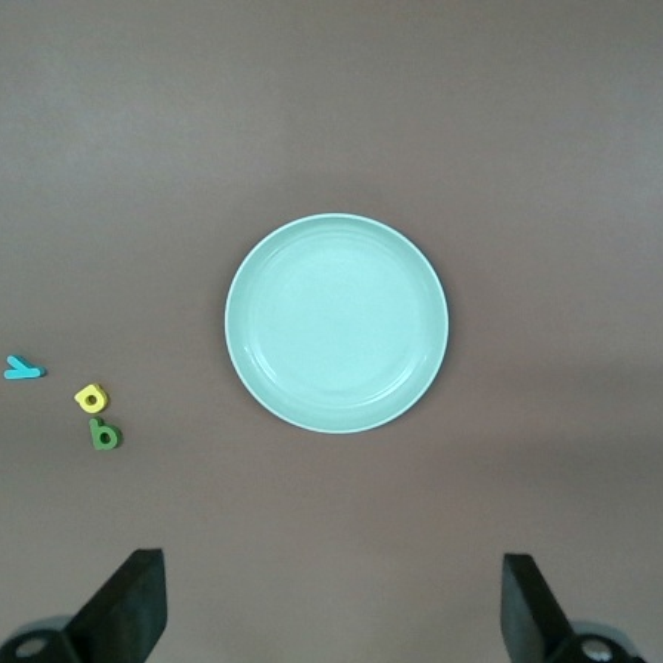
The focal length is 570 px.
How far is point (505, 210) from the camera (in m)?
0.51
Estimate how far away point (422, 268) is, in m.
0.50
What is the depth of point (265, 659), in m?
0.62
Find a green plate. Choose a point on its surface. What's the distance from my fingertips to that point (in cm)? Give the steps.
Where the fingertips would meet: pixel (338, 566), depth ≈ 16.4 cm
Green plate: pixel (338, 324), depth ≈ 52.8 cm
Ahead = object depth − fingertip depth = 52.8 − 16.4 = 36.4 cm
Right of the fingertips ≈ -2.5 cm
Down from the fingertips ≈ -9.0 cm
Total distance = √(ahead² + right² + down²) = √(36.4² + (-2.5)² + (-9.0)²) = 37.6 cm
